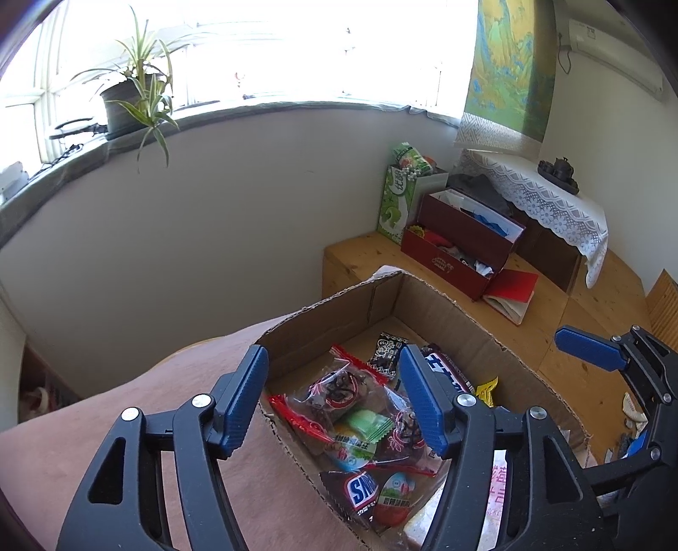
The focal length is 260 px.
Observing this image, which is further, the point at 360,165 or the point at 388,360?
the point at 360,165

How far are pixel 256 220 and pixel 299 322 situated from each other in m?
0.472

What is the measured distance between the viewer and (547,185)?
2.343ft

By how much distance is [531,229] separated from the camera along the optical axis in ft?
3.334

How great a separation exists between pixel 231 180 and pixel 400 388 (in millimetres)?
518

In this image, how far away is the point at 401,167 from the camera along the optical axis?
70.8 cm

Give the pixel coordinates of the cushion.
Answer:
(78, 452)

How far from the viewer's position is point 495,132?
0.913 m

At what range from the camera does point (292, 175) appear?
591 mm

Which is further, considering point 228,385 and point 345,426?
point 345,426

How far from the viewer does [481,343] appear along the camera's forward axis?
0.195m

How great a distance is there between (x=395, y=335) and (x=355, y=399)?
9.1 centimetres

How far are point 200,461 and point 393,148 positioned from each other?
83.1 centimetres

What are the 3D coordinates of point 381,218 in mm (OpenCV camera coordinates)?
(161, -214, 862)

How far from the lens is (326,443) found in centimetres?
15.3

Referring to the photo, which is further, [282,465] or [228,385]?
[282,465]

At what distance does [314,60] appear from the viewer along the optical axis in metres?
1.016

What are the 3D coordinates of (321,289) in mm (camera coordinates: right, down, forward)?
(-42, 29, 906)
